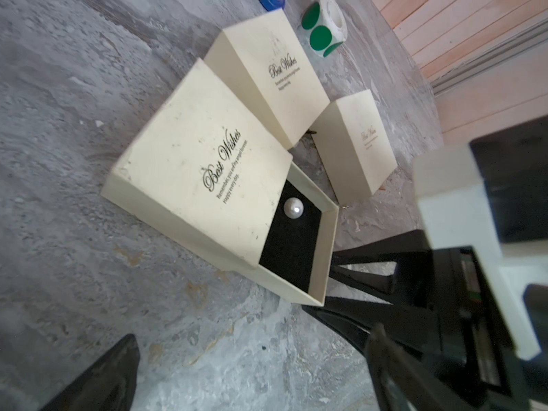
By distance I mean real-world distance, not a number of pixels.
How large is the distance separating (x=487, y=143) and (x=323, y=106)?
12.8 centimetres

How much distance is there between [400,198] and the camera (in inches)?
14.74

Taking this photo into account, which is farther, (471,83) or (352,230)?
(471,83)

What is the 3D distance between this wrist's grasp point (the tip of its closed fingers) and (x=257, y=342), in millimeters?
66

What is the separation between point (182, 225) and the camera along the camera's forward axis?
10.2cm

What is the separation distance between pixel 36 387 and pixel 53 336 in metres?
0.017

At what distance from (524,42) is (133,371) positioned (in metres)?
0.965

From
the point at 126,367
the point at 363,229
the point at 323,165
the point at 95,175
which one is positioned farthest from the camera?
the point at 363,229

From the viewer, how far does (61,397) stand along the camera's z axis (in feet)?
0.188

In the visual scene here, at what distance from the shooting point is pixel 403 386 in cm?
7.5

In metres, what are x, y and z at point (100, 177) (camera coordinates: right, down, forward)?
(-0.087, -0.013, 0.108)

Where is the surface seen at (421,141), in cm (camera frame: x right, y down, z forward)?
(30.8, -12.5, 52.0)

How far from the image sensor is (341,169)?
23.6cm

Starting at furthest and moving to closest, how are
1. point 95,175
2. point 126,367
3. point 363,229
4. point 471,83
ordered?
point 471,83, point 363,229, point 95,175, point 126,367

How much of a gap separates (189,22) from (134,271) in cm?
16.5

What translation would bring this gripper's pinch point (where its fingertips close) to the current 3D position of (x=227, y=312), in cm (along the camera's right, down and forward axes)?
(-2.0, 1.0, 4.7)

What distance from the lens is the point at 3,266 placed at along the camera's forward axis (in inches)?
3.14

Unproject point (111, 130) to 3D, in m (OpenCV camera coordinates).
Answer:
(-0.087, -0.038, 0.116)

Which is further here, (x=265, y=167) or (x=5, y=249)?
(x=265, y=167)

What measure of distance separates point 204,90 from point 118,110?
50mm

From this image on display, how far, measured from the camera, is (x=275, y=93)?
0.159m

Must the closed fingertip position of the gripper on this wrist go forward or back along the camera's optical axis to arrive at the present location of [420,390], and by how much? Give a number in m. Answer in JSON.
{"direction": "back", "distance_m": 0.026}

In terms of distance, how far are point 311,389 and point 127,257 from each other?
0.161m

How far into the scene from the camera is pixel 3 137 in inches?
3.41

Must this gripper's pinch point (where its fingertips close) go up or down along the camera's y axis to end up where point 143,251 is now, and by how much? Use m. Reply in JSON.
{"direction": "up", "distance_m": 0.029}

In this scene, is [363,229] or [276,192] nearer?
[276,192]

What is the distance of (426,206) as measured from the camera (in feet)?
0.287
